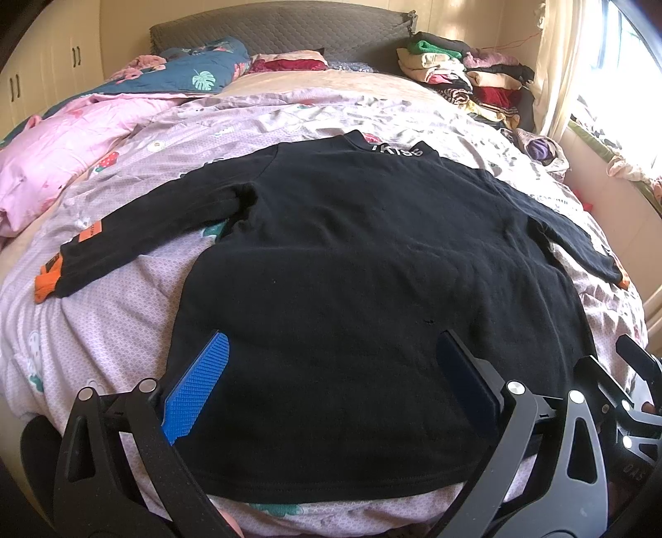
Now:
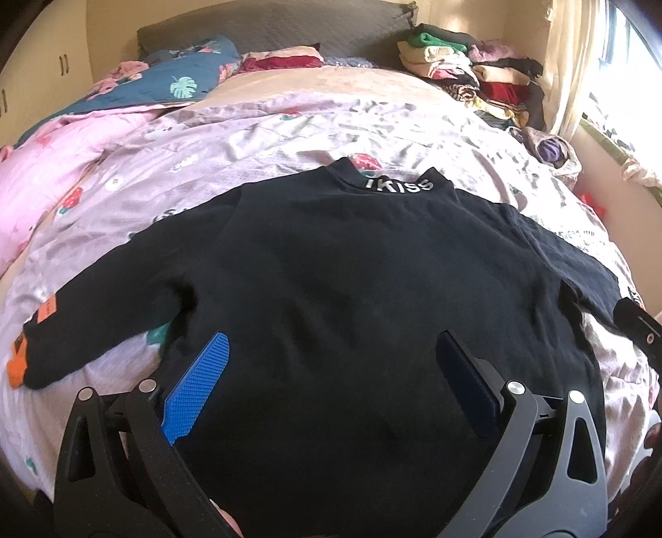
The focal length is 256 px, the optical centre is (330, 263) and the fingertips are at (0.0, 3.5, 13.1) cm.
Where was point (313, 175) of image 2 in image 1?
[333, 140]
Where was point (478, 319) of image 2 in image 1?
[457, 231]
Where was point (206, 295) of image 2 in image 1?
[261, 198]
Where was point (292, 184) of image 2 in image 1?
[317, 144]
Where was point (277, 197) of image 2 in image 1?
[306, 151]
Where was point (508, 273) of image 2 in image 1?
[482, 209]
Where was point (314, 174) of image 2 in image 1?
[333, 139]
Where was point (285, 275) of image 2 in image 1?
[317, 194]
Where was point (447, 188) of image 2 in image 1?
[434, 155]
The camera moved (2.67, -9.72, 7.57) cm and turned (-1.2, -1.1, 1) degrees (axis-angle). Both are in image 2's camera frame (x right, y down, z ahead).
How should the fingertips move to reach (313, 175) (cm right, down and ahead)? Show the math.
In image 1: (333, 140)
Lens distortion: too large to triangulate
Depth ≈ 29.1 cm
Right of the camera ≈ -2.0 cm
Down from the camera ≈ -10.5 cm
From the fingertips = (right, down, depth) - fingertips = (-2.0, -10.5, 29.1) - (0.0, 3.5, 13.1) = (-2.0, -14.0, 16.0) cm
Between the fingers? no
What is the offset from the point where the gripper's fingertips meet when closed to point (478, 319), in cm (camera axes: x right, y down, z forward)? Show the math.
In image 1: (457, 231)
Lens distortion: too large to triangulate
Depth ≈ 18.8 cm
Right of the camera ≈ 12.6 cm
Down from the camera ≈ 4.8 cm
From the fingertips = (right, down, depth) - fingertips = (12.6, 4.8, 18.8) - (0.0, 3.5, 13.1) = (12.6, 1.3, 5.7) cm
Between the fingers? no
